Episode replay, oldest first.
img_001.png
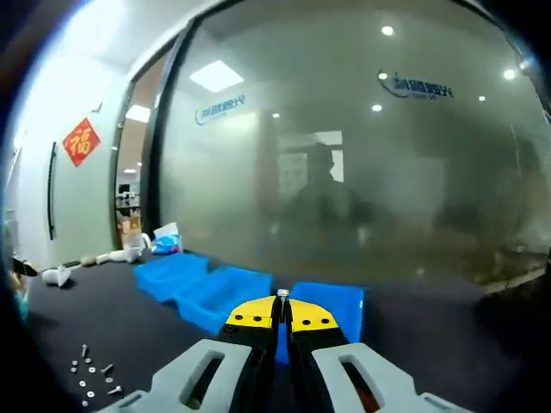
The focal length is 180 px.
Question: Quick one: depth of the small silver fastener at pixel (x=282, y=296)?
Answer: 11.5 centimetres

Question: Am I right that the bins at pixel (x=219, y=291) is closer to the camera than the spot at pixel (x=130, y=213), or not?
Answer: Yes

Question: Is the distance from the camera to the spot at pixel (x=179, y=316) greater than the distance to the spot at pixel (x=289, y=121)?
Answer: No

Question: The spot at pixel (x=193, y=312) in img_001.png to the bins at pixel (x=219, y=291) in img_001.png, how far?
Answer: 11.2 centimetres

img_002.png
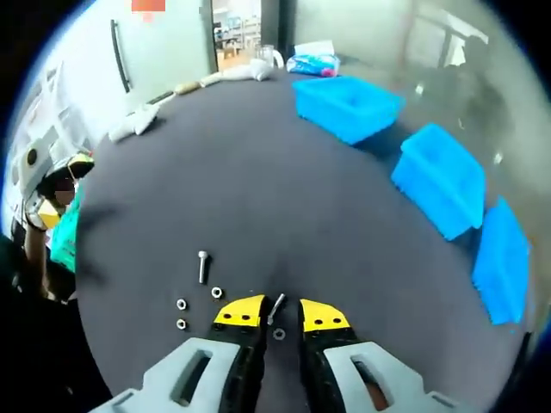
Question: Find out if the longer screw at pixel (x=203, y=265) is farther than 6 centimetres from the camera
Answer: Yes

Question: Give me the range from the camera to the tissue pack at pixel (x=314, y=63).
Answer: 35.8 centimetres

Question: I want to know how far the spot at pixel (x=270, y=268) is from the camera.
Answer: 13.2 centimetres

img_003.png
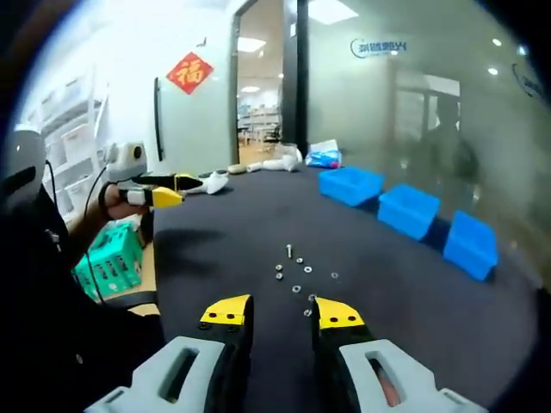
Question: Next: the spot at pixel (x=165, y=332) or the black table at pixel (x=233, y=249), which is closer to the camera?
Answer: The spot at pixel (x=165, y=332)

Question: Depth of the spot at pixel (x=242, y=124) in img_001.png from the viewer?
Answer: 50.4 centimetres

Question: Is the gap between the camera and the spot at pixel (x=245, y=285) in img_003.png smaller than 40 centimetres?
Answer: Yes

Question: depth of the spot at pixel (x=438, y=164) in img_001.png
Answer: 31.1 centimetres

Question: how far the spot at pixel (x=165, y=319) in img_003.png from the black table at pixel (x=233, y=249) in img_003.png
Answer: 15.1 centimetres

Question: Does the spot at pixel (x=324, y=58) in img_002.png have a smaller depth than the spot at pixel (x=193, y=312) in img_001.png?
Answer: No

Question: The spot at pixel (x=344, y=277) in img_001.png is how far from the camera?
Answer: 43.0 centimetres

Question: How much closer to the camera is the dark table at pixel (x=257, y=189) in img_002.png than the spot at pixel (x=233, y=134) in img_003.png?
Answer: 140.9 centimetres

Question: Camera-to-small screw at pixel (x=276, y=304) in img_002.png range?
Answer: 11.6 centimetres

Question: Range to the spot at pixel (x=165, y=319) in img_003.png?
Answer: 15.2 centimetres

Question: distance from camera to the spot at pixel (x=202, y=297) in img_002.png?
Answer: 11.7 centimetres

